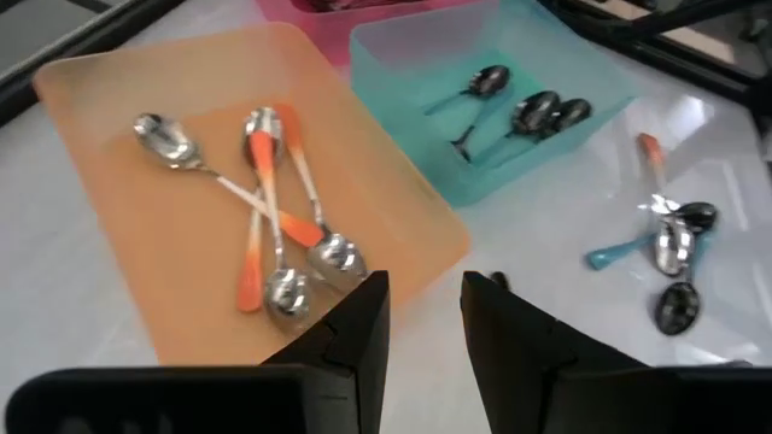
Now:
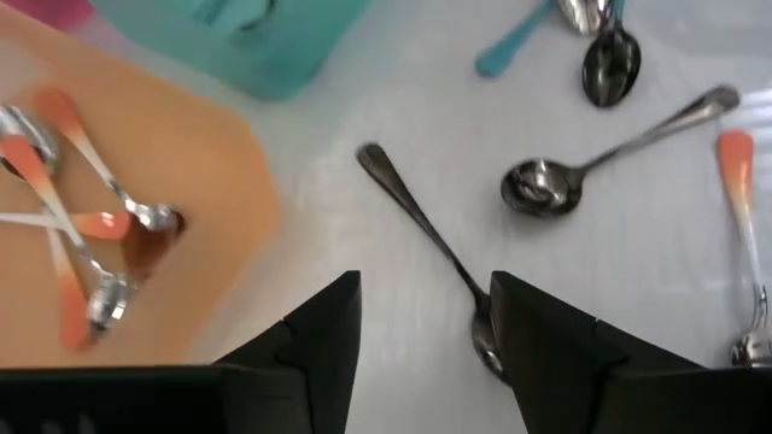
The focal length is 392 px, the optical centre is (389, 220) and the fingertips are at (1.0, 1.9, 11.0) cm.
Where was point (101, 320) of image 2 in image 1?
[283, 303]
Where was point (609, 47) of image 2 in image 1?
[679, 294]
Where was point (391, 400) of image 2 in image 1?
out of view
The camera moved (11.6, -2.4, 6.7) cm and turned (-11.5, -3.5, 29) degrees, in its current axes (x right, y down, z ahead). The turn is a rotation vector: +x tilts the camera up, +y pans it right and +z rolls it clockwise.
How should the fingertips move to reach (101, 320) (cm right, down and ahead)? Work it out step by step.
Same point in image 1: (283, 303)
Lens distortion: small
Corrected for the turn = (283, 303) rotated by (11.5, 3.5, -29) degrees = (342, 259)
Disparity in x = 342 - 101 = 241 px
Pixels from centre = 342 - 389 = -47 px
Depth = (focal length × move right - pixels from centre × move ahead) / disparity = (392 × 11.6 - (-47) × 6.7) / 241 = (4547.2 - (-314.9)) / 241 = 4862.1 / 241 = 20.2 cm
Right of the camera ≈ -15.1 cm
Down from the camera ≈ 5.2 cm
From the fingertips = (right, down, depth) - fingertips = (-15.1, 5.2, 20.2) - (1.0, 1.9, 11.0) = (-16.1, 3.3, 9.2) cm
Between the fingers? no
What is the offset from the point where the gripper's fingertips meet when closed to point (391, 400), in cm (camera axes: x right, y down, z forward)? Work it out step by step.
Same point in image 1: out of view, so can't triangulate
Depth by eye ≈ 19.2 cm
Right of the camera = (x - centre x) × depth / focal length = (391 - 389) × 19.2 / 392 = 0.1 cm
Down from the camera = (y - centre y) × depth / focal length = (400 - 220) × 19.2 / 392 = 8.8 cm
From the fingertips = (right, down, depth) - fingertips = (0.1, 8.8, 19.2) - (1.0, 1.9, 11.0) = (-0.9, 6.9, 8.2) cm
Between the fingers? no
